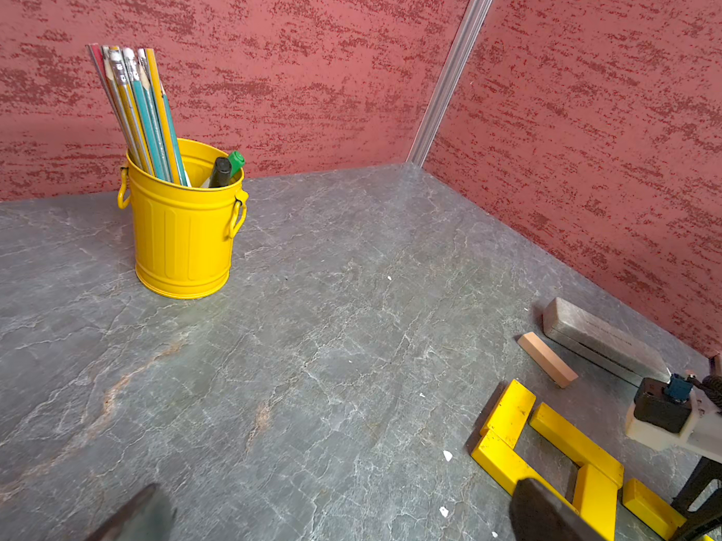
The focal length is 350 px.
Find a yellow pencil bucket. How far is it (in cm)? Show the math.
Position in the image: (187, 221)
Opposite edges: (134, 233), (244, 203)
Size in the image = sqrt((244 - 134)^2 + (233 - 203)^2) = 114 px
True size: about 10.2 cm
Depth = focal length * true size / size in the image = 350 * 10.2 / 114 = 31.3 cm
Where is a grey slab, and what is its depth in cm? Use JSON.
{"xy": [42, 387], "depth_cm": 25.5}
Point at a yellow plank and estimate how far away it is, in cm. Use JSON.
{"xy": [582, 450], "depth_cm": 36.0}
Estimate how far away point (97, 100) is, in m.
0.389
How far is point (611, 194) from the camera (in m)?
0.694
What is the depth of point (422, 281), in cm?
52.0
